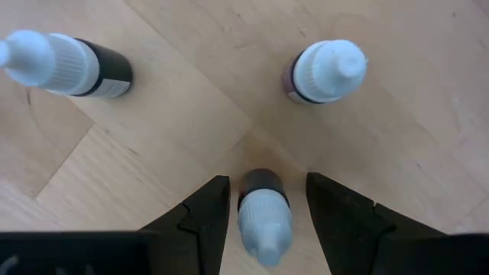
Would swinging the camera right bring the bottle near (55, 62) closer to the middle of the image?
no

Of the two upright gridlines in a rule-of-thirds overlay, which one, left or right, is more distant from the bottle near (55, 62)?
right

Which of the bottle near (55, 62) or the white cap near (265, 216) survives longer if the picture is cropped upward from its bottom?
the bottle

